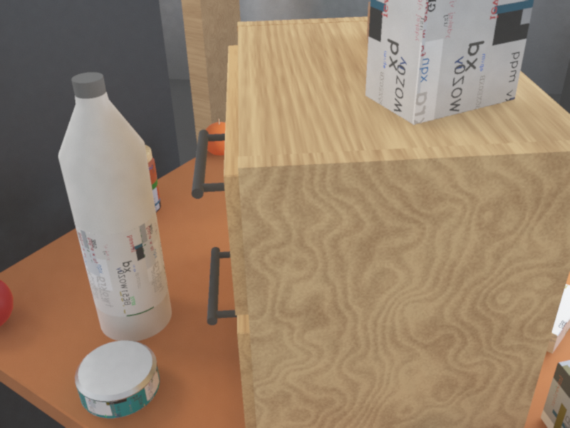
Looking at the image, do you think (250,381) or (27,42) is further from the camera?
(27,42)

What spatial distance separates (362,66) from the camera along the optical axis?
0.569 metres

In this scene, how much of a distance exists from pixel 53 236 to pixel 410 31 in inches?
32.49

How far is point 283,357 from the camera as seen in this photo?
1.657 feet

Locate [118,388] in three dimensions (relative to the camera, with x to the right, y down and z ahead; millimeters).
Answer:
(-170, 178, 623)

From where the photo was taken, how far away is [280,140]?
441mm

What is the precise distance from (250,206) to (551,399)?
383mm

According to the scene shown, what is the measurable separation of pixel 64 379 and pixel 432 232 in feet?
1.497

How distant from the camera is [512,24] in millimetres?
455

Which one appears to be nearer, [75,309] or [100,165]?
[100,165]

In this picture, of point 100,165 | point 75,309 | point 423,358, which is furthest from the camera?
point 75,309

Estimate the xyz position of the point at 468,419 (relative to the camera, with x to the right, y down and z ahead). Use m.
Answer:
(0.169, 0.189, 0.564)

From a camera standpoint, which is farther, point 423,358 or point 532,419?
point 532,419

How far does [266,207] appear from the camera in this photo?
425 millimetres

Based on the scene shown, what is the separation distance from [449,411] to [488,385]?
44 mm

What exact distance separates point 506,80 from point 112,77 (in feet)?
2.547

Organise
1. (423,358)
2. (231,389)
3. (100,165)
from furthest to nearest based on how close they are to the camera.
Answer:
(231,389) → (100,165) → (423,358)

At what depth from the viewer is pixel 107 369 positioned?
0.645 meters

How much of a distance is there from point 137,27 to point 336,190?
798 mm

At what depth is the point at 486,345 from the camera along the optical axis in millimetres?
513

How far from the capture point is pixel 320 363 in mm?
512

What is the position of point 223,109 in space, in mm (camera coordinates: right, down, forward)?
(-262, -444, 2600)

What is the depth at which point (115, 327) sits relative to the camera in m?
0.718
